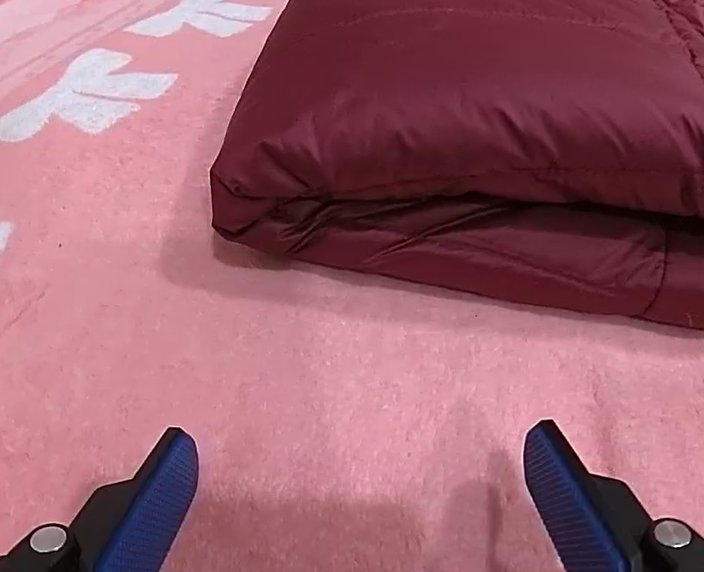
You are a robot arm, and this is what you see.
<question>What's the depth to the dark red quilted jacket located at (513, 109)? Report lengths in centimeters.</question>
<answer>~13.0 centimeters</answer>
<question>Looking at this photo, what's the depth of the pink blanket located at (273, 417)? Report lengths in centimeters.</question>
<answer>~13.9 centimeters</answer>
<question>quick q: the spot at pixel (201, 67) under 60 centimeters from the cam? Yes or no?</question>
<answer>Yes</answer>
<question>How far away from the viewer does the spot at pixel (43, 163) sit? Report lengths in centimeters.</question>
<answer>~21.6 centimeters</answer>
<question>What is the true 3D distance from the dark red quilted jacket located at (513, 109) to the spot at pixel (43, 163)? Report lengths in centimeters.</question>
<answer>~20.9 centimeters</answer>
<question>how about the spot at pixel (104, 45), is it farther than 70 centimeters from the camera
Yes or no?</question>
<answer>No</answer>
